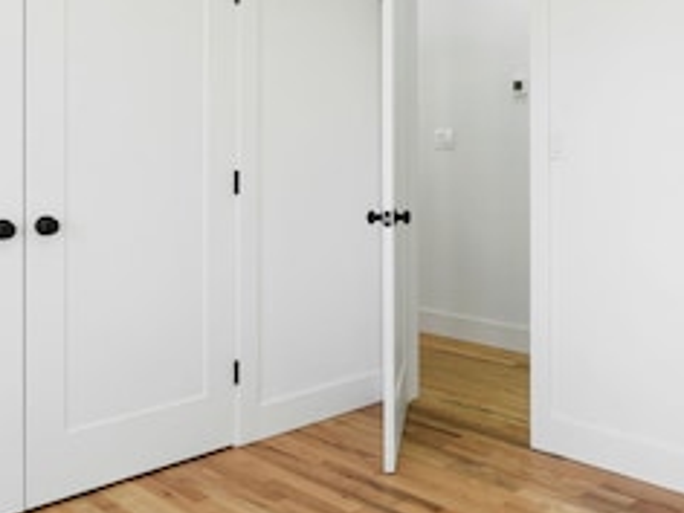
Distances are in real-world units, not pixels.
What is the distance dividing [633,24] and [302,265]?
1821 mm

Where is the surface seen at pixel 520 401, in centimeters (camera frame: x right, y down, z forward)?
(89, 70, 410)

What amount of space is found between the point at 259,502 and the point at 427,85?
2.99 metres

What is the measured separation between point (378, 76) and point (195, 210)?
1130 millimetres

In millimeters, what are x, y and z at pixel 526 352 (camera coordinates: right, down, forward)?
(1104, 553, 4887)

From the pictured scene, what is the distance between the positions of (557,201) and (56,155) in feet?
6.21

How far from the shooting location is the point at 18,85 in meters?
3.08

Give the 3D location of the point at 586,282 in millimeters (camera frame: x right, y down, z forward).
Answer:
(993, 104, 3261)

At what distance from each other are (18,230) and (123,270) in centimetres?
41

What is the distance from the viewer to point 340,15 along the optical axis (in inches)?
152

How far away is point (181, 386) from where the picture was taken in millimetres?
3613

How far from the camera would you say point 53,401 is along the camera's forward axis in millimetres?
3315

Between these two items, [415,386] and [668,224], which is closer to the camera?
[668,224]

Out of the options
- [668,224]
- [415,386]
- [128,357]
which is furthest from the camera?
[415,386]

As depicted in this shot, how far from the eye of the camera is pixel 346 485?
329 centimetres

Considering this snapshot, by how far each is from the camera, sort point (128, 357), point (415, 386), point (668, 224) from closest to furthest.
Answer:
1. point (668, 224)
2. point (128, 357)
3. point (415, 386)

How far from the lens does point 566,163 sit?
3.27 metres

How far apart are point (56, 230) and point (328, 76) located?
1.35 meters

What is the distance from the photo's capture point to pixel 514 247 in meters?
4.92

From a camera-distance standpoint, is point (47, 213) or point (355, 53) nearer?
point (47, 213)

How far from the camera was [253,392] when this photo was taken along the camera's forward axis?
3781 millimetres

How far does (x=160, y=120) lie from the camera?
11.2 feet

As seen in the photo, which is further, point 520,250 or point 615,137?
point 520,250
